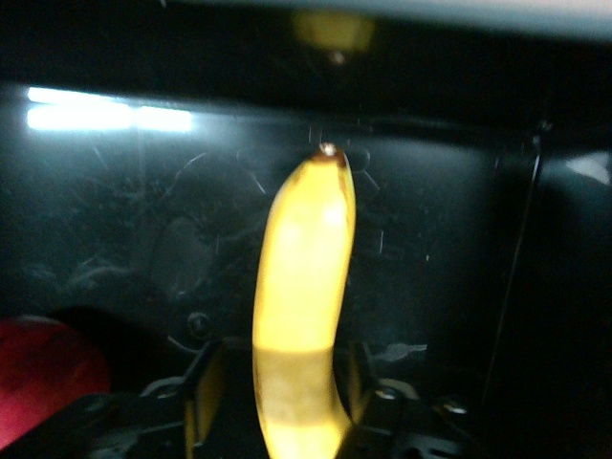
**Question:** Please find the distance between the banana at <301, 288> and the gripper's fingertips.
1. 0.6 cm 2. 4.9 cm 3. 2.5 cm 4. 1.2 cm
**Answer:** 2.

